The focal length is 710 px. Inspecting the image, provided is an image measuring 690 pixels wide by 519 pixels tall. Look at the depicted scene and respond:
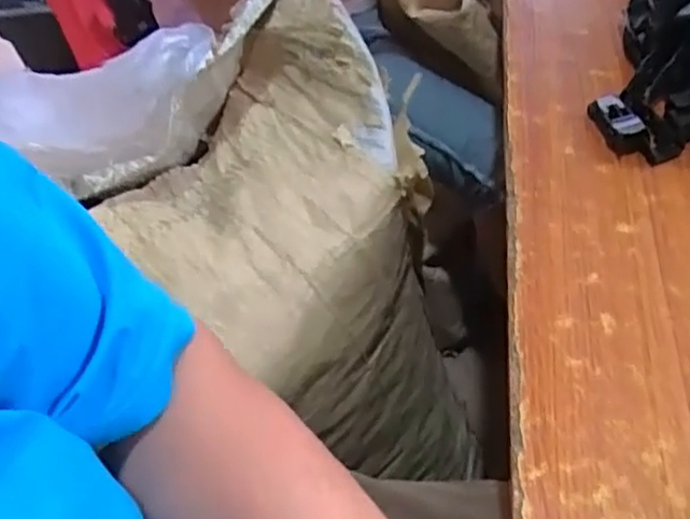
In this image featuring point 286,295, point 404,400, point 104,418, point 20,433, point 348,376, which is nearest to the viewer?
point 20,433

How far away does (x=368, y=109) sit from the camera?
1.836ft

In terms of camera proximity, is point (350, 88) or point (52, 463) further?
point (350, 88)

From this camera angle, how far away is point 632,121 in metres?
0.47

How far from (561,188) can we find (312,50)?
0.23 metres

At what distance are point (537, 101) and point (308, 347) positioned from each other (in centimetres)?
25.2

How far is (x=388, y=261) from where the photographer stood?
1.881 feet

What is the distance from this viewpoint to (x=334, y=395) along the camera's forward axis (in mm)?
568

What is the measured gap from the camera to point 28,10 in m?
1.28

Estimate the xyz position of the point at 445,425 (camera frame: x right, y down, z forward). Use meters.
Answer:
(0.109, 0.181, 0.767)

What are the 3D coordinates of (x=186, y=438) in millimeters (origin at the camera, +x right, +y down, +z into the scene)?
(-63, 72, 293)

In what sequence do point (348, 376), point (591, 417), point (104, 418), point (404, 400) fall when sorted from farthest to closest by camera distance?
point (404, 400)
point (348, 376)
point (591, 417)
point (104, 418)

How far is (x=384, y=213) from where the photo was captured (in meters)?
0.56

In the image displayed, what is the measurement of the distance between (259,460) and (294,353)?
23.3cm

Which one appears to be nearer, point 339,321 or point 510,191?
point 510,191

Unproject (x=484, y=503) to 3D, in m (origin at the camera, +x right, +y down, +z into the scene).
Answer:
(0.086, 0.150, 0.433)

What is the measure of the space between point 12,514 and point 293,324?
11.48 inches

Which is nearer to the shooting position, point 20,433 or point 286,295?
point 20,433

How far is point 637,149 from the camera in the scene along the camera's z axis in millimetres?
470

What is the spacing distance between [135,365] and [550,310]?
0.23 metres

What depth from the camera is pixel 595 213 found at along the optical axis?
44.2 cm

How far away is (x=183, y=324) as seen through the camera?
31.9 centimetres

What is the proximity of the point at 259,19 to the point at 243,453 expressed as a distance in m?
0.36
